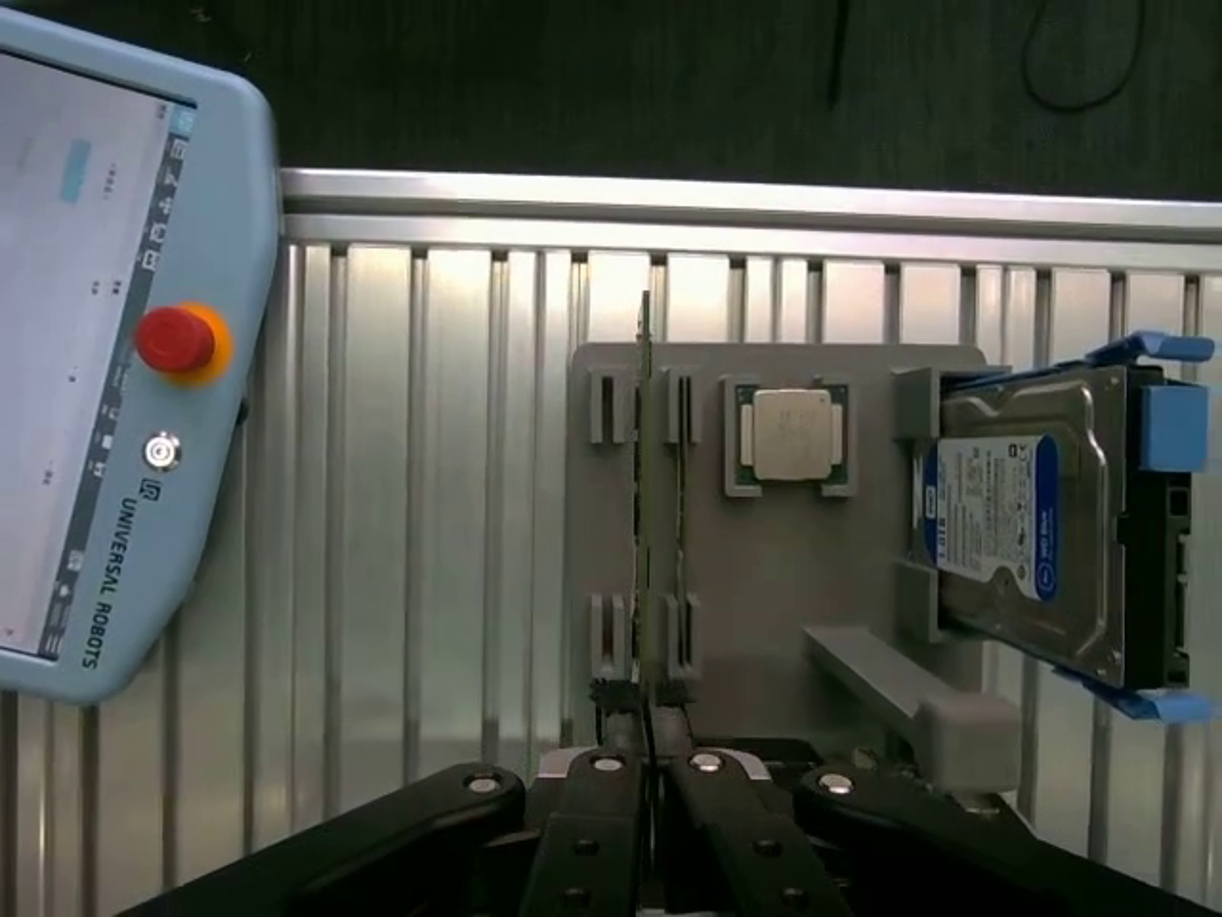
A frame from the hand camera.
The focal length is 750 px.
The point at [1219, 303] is 0 mm above the table.
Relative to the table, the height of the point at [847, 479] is 20 mm.
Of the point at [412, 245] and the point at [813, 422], the point at [813, 422] is higher.
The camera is 379 mm above the table.
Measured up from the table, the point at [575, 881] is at 303 mm.
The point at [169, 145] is 30 mm above the table.
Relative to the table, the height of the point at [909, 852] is 292 mm.
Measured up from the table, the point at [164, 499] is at 34 mm.
